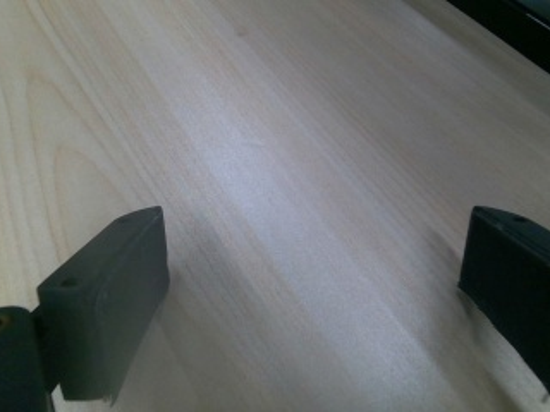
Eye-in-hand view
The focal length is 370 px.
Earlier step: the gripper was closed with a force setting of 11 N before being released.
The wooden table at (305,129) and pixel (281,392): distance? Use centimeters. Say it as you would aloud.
eight centimetres
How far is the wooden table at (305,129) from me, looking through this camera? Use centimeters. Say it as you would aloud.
thirteen centimetres
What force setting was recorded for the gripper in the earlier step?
The recorded force setting was 11 N.
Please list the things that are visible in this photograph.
The photograph shows two dark gripper jaws, a light wood-grain surface, and part of a black object in the upper right corner.
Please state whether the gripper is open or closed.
The gripper is open, with its two jaws well apart and nothing held between them.
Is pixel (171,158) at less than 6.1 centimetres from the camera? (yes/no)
no
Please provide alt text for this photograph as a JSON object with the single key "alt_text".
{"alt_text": "Two dark gripper jaws over a pale wood-grain surface, with part of a black object in the upper right corner."}
